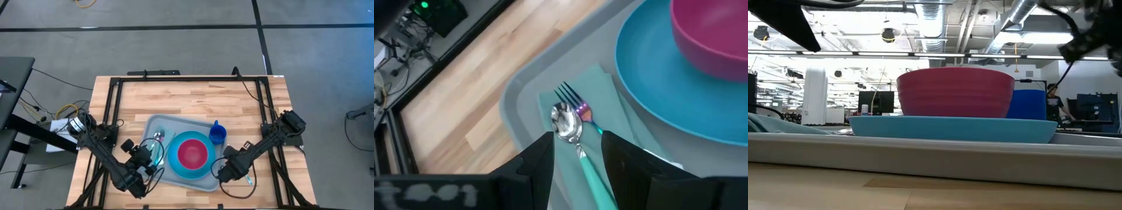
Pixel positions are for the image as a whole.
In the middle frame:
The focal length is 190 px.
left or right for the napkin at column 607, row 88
Right
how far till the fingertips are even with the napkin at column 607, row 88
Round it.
Approx. 17 cm
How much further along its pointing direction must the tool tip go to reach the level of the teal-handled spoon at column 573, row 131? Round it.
Approx. 13 cm
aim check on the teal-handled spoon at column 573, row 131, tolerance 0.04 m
No
